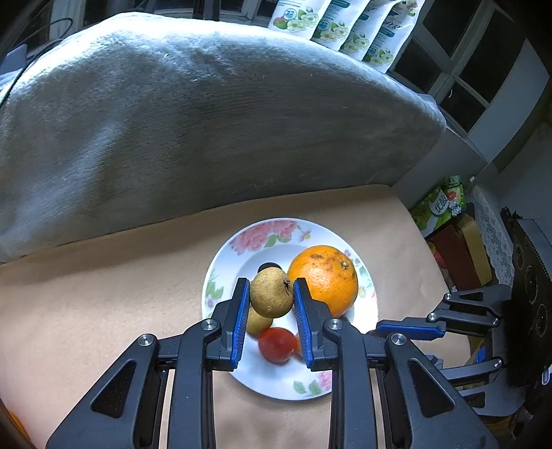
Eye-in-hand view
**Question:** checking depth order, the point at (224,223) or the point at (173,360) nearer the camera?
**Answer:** point at (173,360)

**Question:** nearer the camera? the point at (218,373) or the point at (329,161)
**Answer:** point at (218,373)

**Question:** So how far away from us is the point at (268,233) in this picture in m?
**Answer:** 0.216

